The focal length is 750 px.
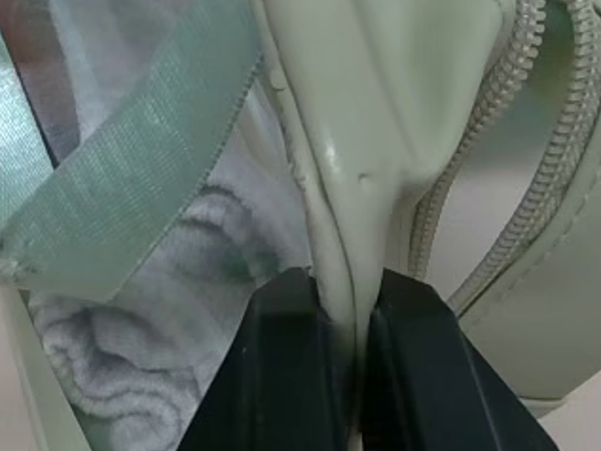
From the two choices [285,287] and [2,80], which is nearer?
[285,287]

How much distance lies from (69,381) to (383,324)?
0.13 m

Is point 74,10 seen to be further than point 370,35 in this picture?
Yes

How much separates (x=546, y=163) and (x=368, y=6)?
3.0 centimetres

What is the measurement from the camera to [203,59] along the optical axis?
0.10 metres

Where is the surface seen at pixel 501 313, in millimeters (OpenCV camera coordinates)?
(29, 13, 109)

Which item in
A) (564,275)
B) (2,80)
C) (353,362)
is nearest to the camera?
(353,362)

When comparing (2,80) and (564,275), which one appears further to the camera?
(2,80)

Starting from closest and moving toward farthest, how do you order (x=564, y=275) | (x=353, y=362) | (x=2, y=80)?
(x=353, y=362) < (x=564, y=275) < (x=2, y=80)

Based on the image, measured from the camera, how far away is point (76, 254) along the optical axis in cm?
11.8

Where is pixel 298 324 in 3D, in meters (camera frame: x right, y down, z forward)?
(0.000, 0.010, 0.075)

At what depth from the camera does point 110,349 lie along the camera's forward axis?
0.598ft

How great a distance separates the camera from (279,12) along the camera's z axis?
0.09 m

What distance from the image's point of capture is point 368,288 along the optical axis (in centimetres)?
8.2

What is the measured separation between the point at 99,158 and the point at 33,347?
0.11m

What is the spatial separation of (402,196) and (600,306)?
4.4cm

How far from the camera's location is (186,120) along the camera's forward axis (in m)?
0.10

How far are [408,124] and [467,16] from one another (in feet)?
0.05

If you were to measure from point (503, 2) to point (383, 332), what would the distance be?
0.05m

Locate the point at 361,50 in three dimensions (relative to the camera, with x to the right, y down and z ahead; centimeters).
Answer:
(0.7, -2.1, 9.0)

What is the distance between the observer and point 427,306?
0.08 meters

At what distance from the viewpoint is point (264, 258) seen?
0.17m

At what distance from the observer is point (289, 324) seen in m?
0.07
